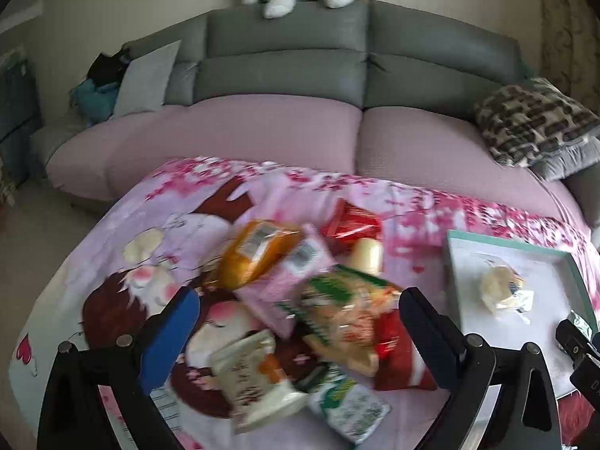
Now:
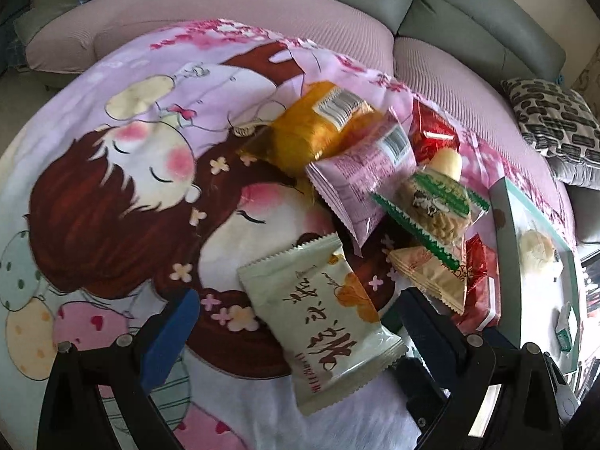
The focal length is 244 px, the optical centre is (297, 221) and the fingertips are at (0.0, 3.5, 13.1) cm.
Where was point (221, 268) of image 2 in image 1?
[199, 355]
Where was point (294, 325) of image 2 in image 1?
[232, 385]
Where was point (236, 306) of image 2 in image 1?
[207, 376]
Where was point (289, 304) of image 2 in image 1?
[231, 373]
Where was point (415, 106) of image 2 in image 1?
[336, 208]
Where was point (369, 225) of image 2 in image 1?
[286, 321]
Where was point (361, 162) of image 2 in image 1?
[268, 282]
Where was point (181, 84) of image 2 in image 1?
[168, 235]
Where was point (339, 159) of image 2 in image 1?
[254, 283]
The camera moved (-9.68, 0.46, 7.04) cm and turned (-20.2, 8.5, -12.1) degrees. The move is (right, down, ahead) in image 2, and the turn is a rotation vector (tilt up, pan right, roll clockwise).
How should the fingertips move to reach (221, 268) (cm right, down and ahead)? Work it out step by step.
Match in image 1: (199, 355)
Lens distortion: too large to triangulate
Depth by eye ~ 13.2 cm
Right of the camera ~ -4.3 cm
Down from the camera ~ 2.7 cm
From the fingertips = (right, down, depth) - fingertips = (-4.3, 2.7, 13.2) - (0.0, 3.5, 13.1) = (-4.3, -0.8, 0.1) cm
Between the fingers? maybe
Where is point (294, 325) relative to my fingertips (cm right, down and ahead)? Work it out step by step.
Match in image 1: (232, 385)
Lens distortion: too large to triangulate
Depth by eye ~ 11.1 cm
Right of the camera ~ -0.2 cm
Down from the camera ~ 5.1 cm
From the fingertips = (right, down, depth) - fingertips = (-0.2, 5.1, 11.1) - (0.0, 3.5, 13.1) = (-0.2, 1.6, -2.0) cm
Between the fingers? maybe
